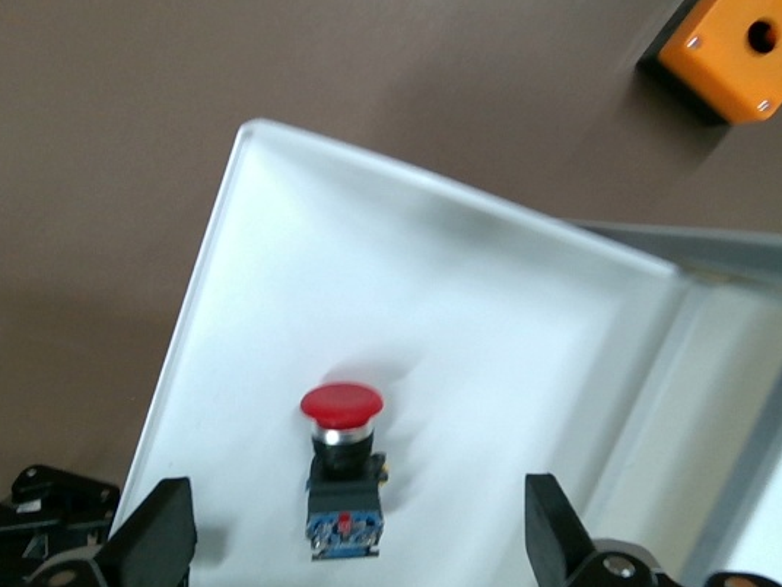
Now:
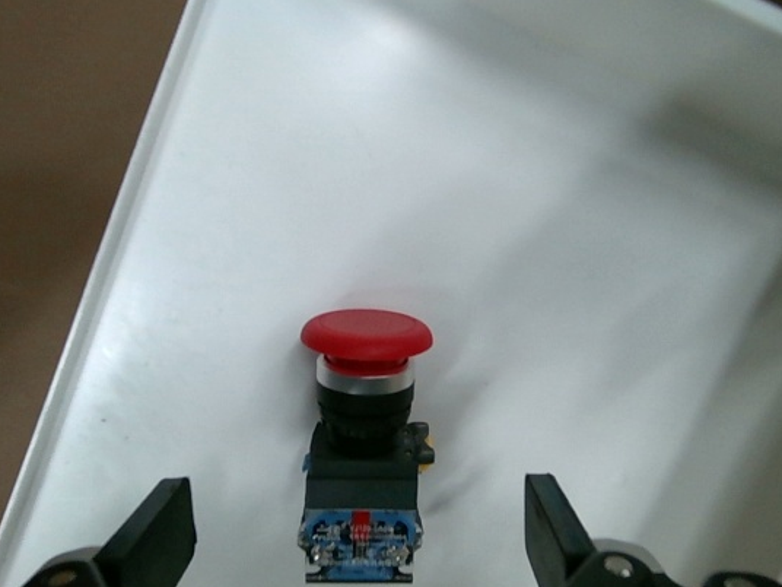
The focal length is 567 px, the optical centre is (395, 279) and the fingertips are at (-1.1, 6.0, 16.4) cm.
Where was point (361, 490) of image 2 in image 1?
[344, 500]
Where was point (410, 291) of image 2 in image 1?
[372, 368]
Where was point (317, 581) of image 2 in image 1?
[318, 560]
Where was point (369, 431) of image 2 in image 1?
[346, 464]
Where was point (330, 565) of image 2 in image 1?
[326, 549]
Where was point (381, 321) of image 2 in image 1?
[350, 395]
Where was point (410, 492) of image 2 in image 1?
[375, 499]
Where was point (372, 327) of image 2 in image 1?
[345, 400]
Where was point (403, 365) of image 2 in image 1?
[365, 422]
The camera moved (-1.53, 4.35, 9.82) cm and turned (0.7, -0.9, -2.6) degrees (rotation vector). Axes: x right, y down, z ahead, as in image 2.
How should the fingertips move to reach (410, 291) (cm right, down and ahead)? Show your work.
In image 1: (372, 368)
Lens distortion: small
Corrected for the turn = (372, 368) rotated by (-0.7, 0.9, 2.6) degrees = (377, 374)
Parallax in y = 374 − 291 = 83 px
Pixels from centre = 374 − 279 = 95 px
Depth = (focal length × move down − pixels from centre × move ahead) ÷ parallax = (567 × 4.35 − 95 × 9.82) ÷ 83 = (2466.45 − 932.9) ÷ 83 = 1533.55 ÷ 83 = 18.5 cm
Right of the camera = (x − centre x) × depth ÷ focal length = (410 − 395) × 18.5 ÷ 567 = 0.5 cm
Down from the camera = (y − centre y) × depth ÷ focal length = (291 − 279) × 18.5 ÷ 567 = 0.4 cm
Offset = (right, down, depth) − fingertips = (0.5, 0.4, 18.5) − (-1.1, 6.0, 16.4) = (1.6, -5.6, 2.1) cm
Between the fingers? no
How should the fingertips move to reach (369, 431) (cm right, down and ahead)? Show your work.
In image 1: (346, 464)
Lens distortion: small
Corrected for the turn = (346, 464) rotated by (-0.7, 0.9, 2.6) degrees = (346, 469)
Parallax in y = 469 − 431 = 38 px
Pixels from centre = 469 − 279 = 190 px
Depth = (focal length × move down − pixels from centre × move ahead) ÷ parallax = (567 × 4.35 − 190 × 9.82) ÷ 38 = (2466.45 − 1865.8) ÷ 38 = 600.65 ÷ 38 = 15.8 cm
Right of the camera = (x − centre x) × depth ÷ focal length = (369 − 395) × 15.8 ÷ 567 = -0.7 cm
Down from the camera = (y − centre y) × depth ÷ focal length = (431 − 279) × 15.8 ÷ 567 = 4.2 cm
Offset = (right, down, depth) − fingertips = (-0.7, 4.2, 15.8) − (-1.1, 6.0, 16.4) = (0.4, -1.8, -0.6) cm
Between the fingers? maybe
